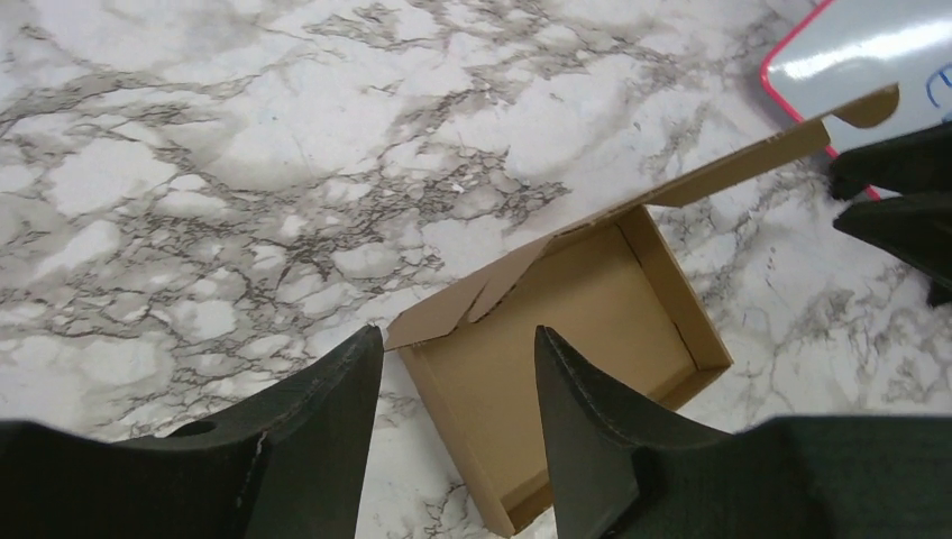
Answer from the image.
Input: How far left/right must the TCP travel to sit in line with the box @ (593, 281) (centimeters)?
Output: Right by 9 cm
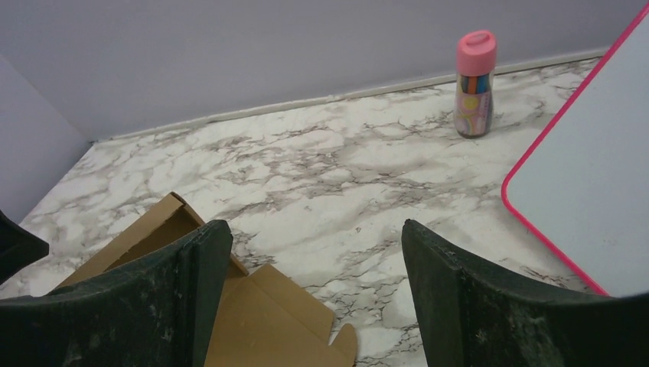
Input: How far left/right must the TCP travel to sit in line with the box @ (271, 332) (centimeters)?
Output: Left by 5 cm
